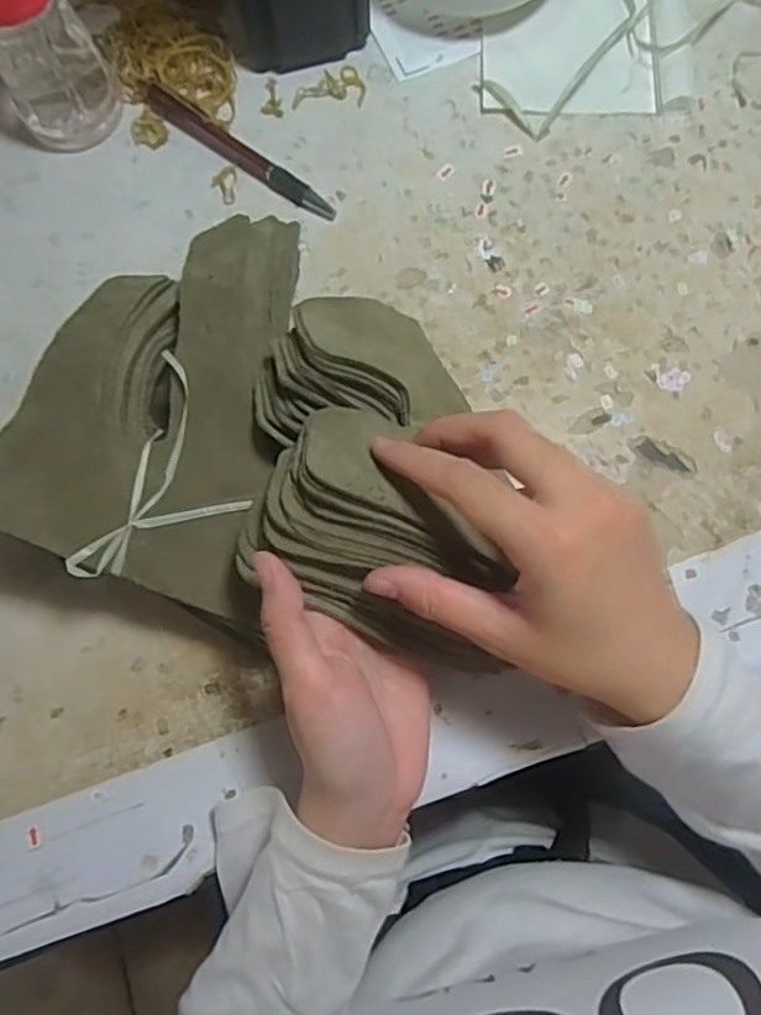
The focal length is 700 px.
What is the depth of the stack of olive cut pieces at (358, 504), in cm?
30.1
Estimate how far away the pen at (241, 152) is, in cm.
41.0
